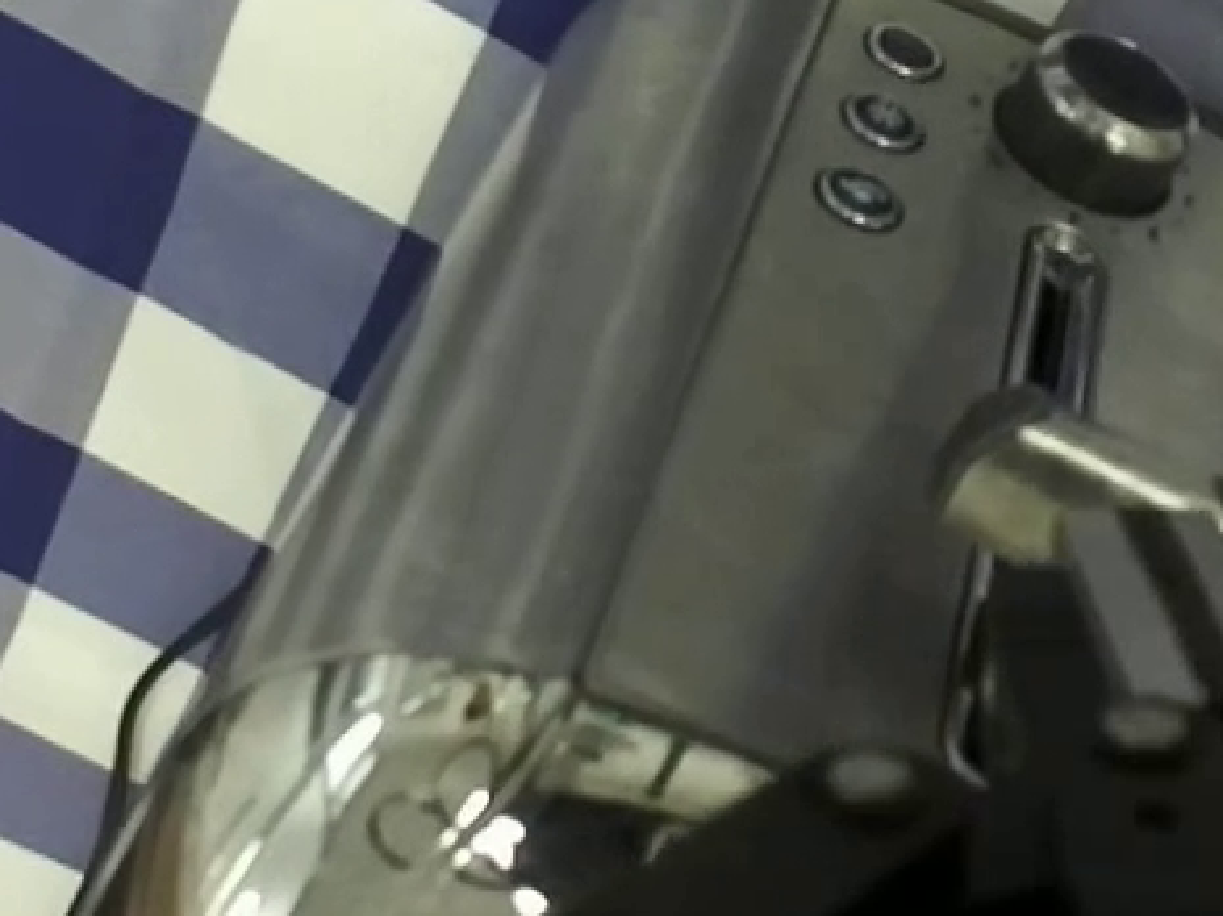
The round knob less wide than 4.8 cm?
yes
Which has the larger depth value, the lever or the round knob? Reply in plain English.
The round knob is further.
